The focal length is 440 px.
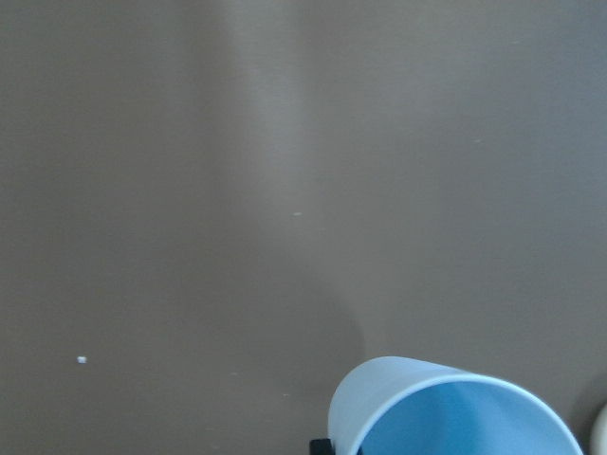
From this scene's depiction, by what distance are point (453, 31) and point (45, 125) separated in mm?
252

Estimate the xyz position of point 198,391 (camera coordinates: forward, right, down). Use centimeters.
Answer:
(24.0, -5.7, 8.8)

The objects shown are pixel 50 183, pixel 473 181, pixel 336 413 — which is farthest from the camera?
pixel 473 181

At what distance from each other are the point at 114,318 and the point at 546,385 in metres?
0.251

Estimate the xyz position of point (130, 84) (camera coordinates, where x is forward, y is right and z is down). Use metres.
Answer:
(0.256, -0.101, -0.084)

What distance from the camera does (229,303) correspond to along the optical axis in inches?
9.72

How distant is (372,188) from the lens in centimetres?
26.2

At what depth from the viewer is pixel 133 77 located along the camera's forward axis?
257mm

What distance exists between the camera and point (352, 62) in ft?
0.885

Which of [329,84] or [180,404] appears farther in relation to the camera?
[329,84]

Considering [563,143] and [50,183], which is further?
[563,143]

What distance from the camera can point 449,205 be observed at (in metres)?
0.266

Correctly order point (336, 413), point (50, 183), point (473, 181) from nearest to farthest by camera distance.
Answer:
1. point (336, 413)
2. point (50, 183)
3. point (473, 181)

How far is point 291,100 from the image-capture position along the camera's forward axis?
263 millimetres

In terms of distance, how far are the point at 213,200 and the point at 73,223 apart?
3.06 inches

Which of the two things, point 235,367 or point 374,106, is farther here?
point 374,106

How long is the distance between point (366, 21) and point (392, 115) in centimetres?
6.2

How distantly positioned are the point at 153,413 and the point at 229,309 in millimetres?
68

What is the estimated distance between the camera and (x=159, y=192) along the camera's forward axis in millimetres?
251

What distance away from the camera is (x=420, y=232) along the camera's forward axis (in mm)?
263

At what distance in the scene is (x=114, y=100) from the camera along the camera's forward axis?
0.835 ft

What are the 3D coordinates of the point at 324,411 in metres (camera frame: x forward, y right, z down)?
(0.245, 0.012, 0.101)

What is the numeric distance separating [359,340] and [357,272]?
0.039 m
